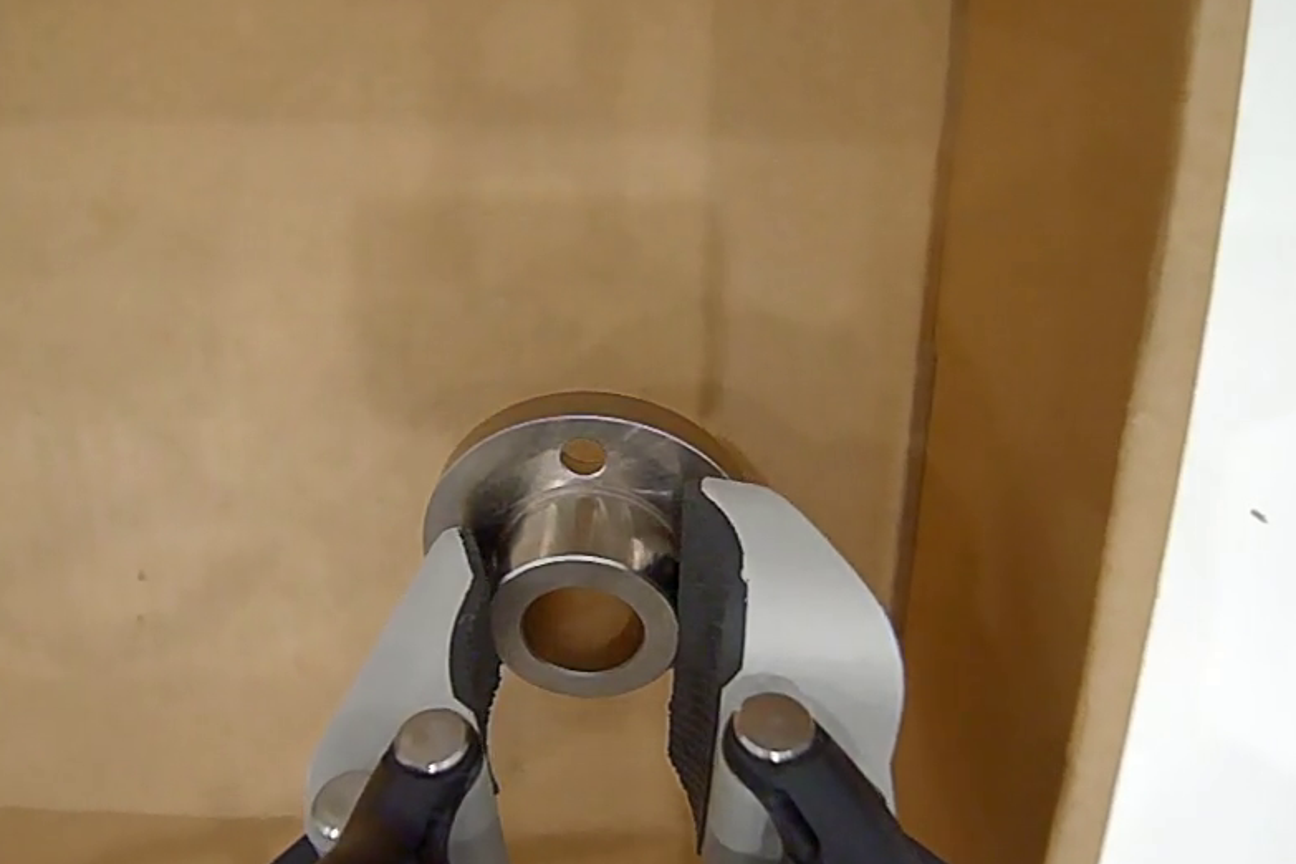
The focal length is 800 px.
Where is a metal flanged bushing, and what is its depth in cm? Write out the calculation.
Position in the image: (571, 490)
Opposite edges: (515, 672), (623, 397)
Span in pixels = sqrt((623 - 515)**2 + (672 - 397)**2) = 295 px
Actual span ~ 5.0 cm
Depth = focal length * actual span / span in pixels = 800 * 5.0 / 295 = 13.6 cm
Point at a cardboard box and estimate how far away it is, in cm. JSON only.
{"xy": [144, 121], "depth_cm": 13.6}
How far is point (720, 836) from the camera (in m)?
0.09
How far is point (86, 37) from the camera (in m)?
0.13
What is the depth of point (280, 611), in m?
0.16
